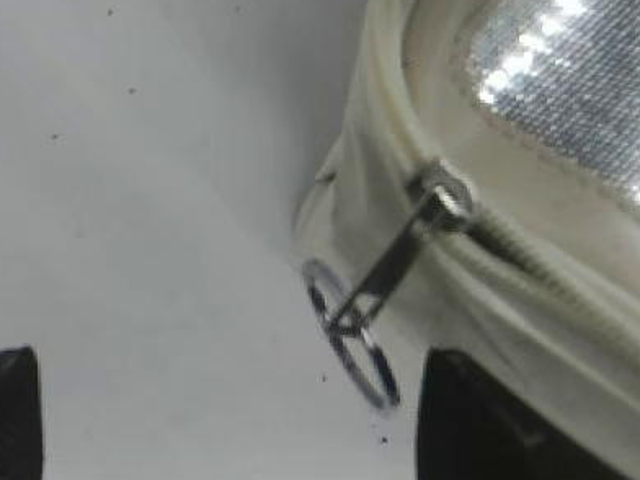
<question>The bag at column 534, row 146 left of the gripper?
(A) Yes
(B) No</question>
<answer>(B)</answer>
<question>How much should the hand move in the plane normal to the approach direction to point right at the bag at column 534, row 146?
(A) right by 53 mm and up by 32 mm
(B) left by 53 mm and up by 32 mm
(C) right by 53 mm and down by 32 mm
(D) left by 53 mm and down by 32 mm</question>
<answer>(A)</answer>
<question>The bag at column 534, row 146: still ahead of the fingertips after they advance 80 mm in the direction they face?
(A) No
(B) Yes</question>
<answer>(A)</answer>
